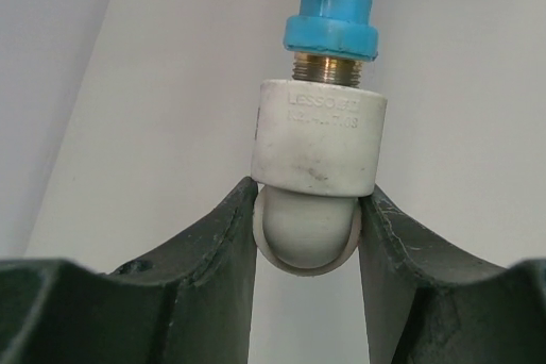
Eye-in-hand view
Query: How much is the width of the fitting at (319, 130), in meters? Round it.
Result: 0.04 meters
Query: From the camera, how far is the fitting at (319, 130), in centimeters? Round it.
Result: 11 centimeters
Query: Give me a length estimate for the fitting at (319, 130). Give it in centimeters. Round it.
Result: 6 centimeters
